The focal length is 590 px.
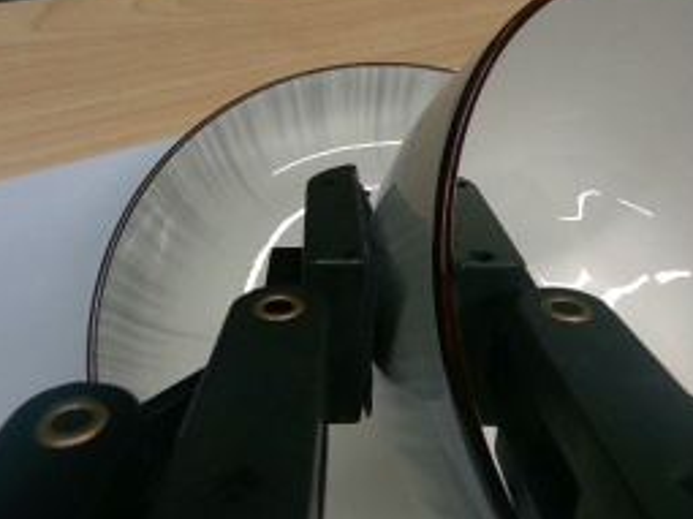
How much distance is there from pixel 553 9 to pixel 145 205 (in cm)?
10.7

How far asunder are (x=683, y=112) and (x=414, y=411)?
10.3 centimetres

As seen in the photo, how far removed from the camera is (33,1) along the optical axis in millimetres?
241

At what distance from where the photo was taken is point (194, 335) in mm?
159

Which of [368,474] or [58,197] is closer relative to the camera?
[368,474]

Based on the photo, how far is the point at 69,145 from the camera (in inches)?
8.45

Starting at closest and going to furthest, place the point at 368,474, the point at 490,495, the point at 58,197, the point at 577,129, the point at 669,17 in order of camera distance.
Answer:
1. the point at 490,495
2. the point at 669,17
3. the point at 577,129
4. the point at 368,474
5. the point at 58,197

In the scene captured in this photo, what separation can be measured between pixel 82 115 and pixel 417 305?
0.611 ft

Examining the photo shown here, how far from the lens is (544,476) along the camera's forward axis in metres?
0.067

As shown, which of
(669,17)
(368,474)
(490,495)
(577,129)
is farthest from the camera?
(368,474)

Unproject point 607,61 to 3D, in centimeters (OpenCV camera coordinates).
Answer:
(5.6, -4.3, 12.5)

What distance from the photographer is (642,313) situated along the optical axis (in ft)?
0.532

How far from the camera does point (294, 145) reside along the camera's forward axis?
0.187 meters

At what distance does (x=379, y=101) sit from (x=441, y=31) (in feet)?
0.387

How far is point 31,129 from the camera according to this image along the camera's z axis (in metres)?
0.214

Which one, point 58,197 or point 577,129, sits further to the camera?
point 58,197

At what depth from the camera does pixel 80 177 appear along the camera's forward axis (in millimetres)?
187

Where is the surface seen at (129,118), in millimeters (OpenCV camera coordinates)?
(-84, -55, 226)

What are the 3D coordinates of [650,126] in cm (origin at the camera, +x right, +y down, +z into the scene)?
(7.3, -3.2, 13.9)

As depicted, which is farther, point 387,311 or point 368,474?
point 368,474

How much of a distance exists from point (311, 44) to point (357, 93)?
87 mm

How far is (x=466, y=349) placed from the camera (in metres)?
0.081
